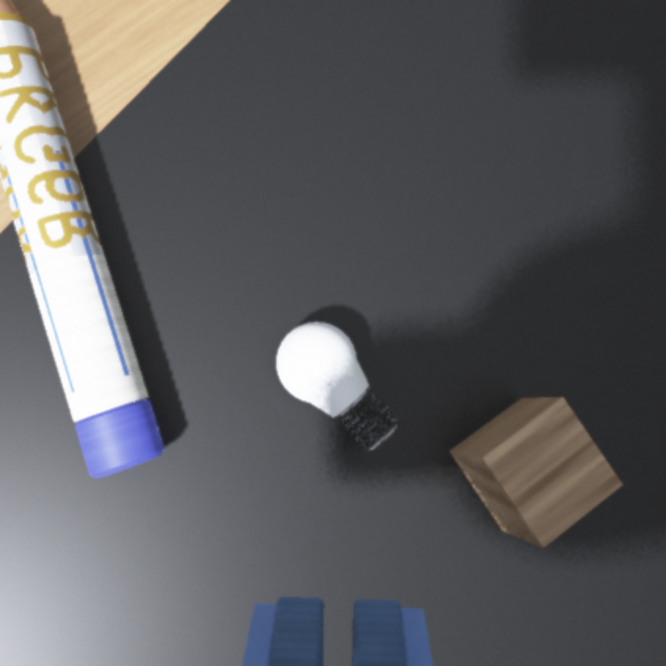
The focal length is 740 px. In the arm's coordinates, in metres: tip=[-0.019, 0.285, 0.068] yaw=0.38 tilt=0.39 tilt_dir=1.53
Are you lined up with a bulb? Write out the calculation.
Bulb: pixel (333, 382)
Spot straight below the gripper: (292, 561)
Offset right in the picture ≈ 0.007 m
Offset up in the picture ≈ 0.045 m
Picture right, in the arm's axes = (cos(yaw), sin(yaw)) = (cos(0.38), sin(0.38)) = (0.929, 0.371)
Picture up, in the arm's axes = (-sin(yaw), cos(yaw)) = (-0.371, 0.929)
Move = offset right × picture right + offset up × picture up = 0.007 × (0.929, 0.371) + 0.045 × (-0.371, 0.929) = (-0.010, 0.044) m
Goal = tip + move = (-0.019, 0.285) + (-0.010, 0.044) = (-0.029, 0.329) m
Length of the move = √((-0.010)² + 0.044²) = 0.045 m
Lined up (within 0.02 m)? 0.045 ≥ 0.02, so no
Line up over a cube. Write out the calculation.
Cube: pixel (536, 468)
Spot straight below the gripper: (292, 561)
Offset right in the picture ≈ 0.054 m
Offset up in the picture ≈ 0.026 m
Picture right, in the arm's axes = (cos(yaw), sin(yaw)) = (cos(0.38), sin(0.38)) = (0.929, 0.371)
Picture up, in the arm's axes = (-sin(yaw), cos(yaw)) = (-0.371, 0.929)
Move = offset right × picture right + offset up × picture up = 0.054 × (0.929, 0.371) + 0.026 × (-0.371, 0.929) = (0.041, 0.044) m
Goal = tip + move = (-0.019, 0.285) + (0.041, 0.044) = (0.022, 0.329) m
Length of the move = √(0.041² + 0.044²) = 0.060 m
Already lined up (within 0.02 m)? 0.060 ≥ 0.02, so no
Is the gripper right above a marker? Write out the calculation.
Marker: pixel (55, 228)
Spot straight below the gripper: (292, 561)
Offset right in the picture ≈ -0.059 m
Offset up in the picture ≈ 0.079 m
Picture right, in the arm's axes = (cos(yaw), sin(yaw)) = (cos(0.38), sin(0.38)) = (0.929, 0.371)
Picture up, in the arm's axes = (-sin(yaw), cos(yaw)) = (-0.371, 0.929)
Move = offset right × picture right + offset up × picture up = -0.059 × (0.929, 0.371) + 0.079 × (-0.371, 0.929) = (-0.084, 0.052) m
Goal = tip + move = (-0.019, 0.285) + (-0.084, 0.052) = (-0.103, 0.337) m
Length of the move = √((-0.084)² + 0.052²) = 0.099 m
Lined up (within 0.02 m)? 0.099 ≥ 0.02, so no
